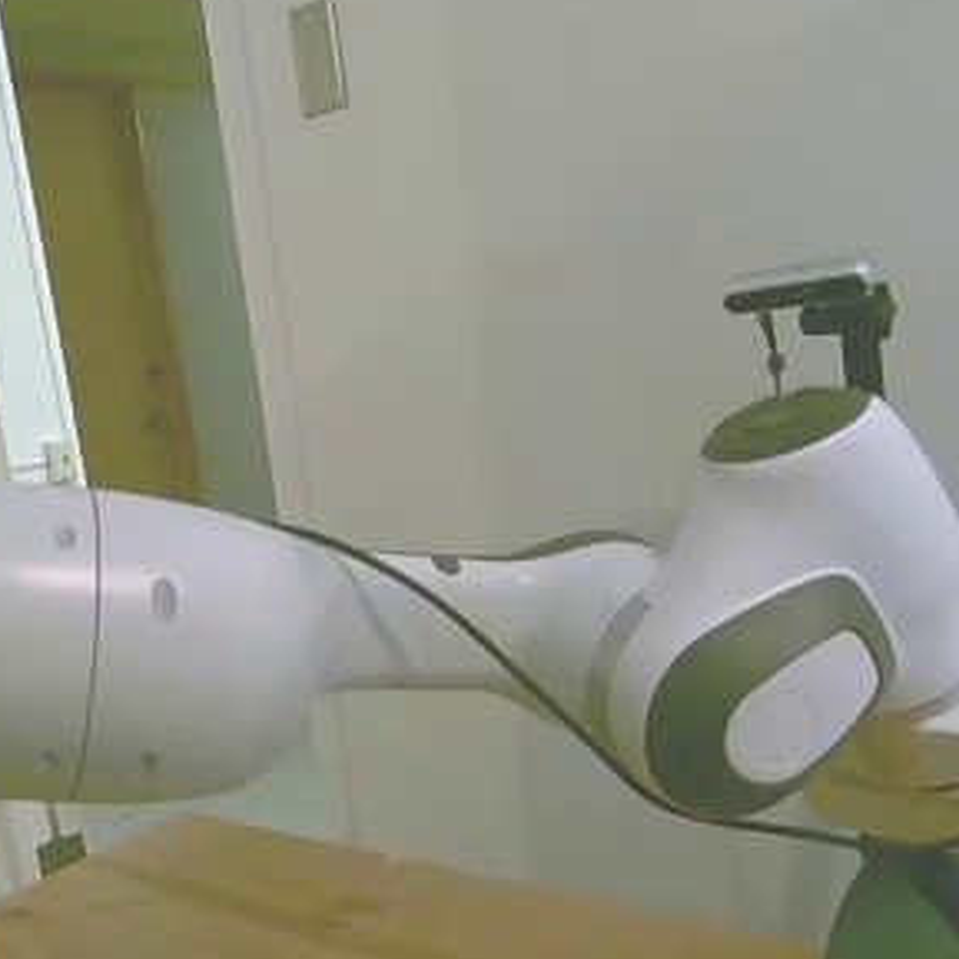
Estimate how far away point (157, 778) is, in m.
0.425
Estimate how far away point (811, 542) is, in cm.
50.0
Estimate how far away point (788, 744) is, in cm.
50.0
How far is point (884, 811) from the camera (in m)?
0.649
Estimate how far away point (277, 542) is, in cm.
44.8
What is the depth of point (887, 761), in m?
0.568
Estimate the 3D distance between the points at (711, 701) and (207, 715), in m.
0.193
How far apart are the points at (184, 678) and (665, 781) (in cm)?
20.3
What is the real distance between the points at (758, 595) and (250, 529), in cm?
19.8
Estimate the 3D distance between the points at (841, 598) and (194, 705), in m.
0.251
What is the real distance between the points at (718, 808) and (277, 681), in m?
0.193
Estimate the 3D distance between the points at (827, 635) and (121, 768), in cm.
26.5
